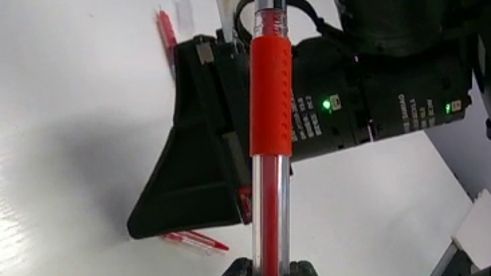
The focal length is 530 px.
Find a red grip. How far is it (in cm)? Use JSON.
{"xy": [270, 98], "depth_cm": 12.7}
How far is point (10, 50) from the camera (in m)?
0.33
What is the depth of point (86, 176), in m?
0.32
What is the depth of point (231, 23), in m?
0.27
